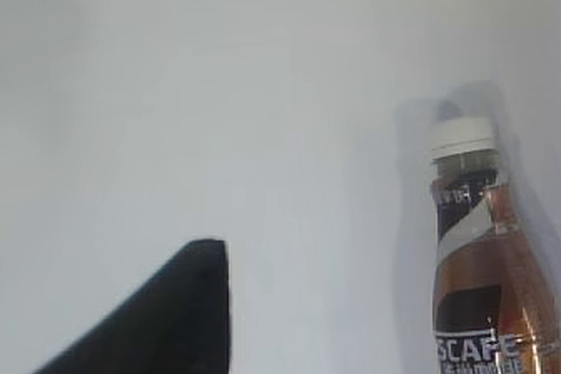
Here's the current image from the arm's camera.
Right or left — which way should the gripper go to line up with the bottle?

Right.

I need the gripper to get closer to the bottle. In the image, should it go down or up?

Down.

